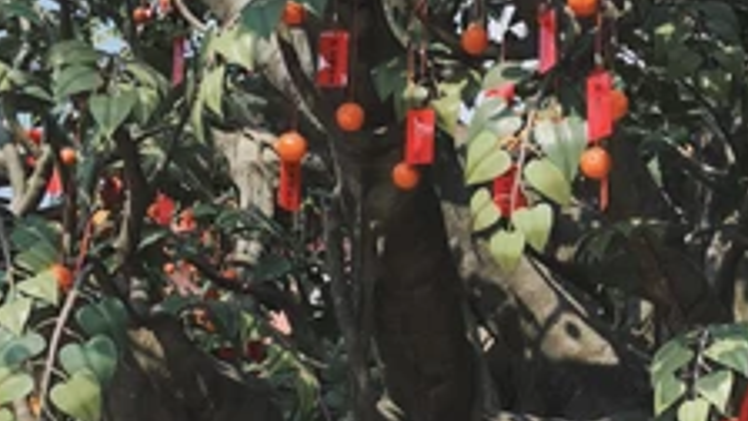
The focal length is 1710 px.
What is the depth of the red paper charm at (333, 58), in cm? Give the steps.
Edges: (333, 28), (331, 89)
Physical span ≈ 13.8 cm
Apparent span = √((333 − 331)² + (89 − 28)²) = 61 px
Depth = focal length × physical span ÷ apparent span = 1710 × 13.8 ÷ 61 = 386.9 cm
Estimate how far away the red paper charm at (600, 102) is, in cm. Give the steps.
Edges: (600, 69), (600, 143)
Physical span ≈ 14.4 cm
Apparent span = 143 − 69 = 74 px
Depth = focal length × physical span ÷ apparent span = 1710 × 14.4 ÷ 74 = 332.8 cm
